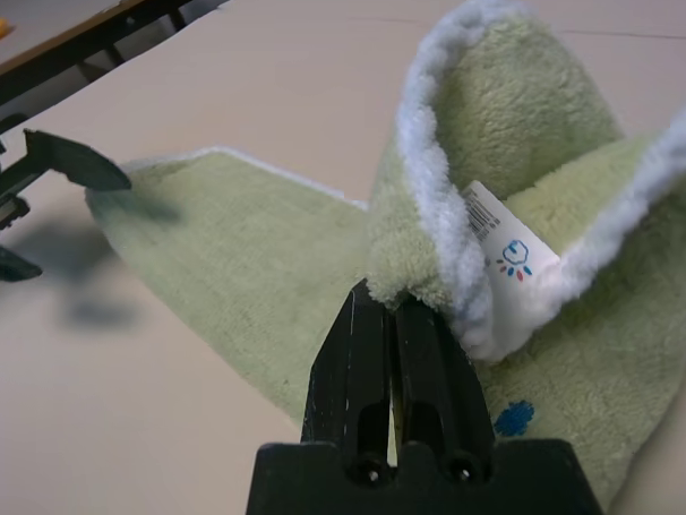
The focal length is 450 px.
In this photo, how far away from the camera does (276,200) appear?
316 millimetres

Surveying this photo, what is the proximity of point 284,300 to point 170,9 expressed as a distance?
1.043 m

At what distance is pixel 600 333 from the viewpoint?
148mm

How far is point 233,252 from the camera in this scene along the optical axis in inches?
11.36

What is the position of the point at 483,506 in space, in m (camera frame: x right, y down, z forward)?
(0.018, 0.032, 0.058)

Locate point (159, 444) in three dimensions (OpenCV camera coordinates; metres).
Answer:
(-0.088, 0.090, 0.213)

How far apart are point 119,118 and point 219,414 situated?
1.352ft

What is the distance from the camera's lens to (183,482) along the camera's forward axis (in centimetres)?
19.7

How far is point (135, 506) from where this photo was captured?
0.195 meters

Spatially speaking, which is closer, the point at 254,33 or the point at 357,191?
the point at 357,191

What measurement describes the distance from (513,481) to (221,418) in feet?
0.591

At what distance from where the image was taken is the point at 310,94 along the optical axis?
426 mm

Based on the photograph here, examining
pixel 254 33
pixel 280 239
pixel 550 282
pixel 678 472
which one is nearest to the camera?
pixel 550 282

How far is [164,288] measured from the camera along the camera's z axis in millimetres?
285

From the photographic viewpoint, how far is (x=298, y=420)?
0.204 meters

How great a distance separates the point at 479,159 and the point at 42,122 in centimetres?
59.5

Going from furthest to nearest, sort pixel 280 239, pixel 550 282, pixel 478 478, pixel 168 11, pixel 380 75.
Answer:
pixel 168 11 > pixel 380 75 > pixel 280 239 > pixel 550 282 > pixel 478 478

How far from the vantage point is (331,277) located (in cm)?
24.8

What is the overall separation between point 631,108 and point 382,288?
286 millimetres

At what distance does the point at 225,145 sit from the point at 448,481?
37.7 centimetres

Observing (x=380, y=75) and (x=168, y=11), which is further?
(x=168, y=11)

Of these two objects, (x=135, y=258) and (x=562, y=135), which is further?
(x=135, y=258)

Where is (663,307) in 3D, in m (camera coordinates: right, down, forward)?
(0.105, 0.016, 0.147)
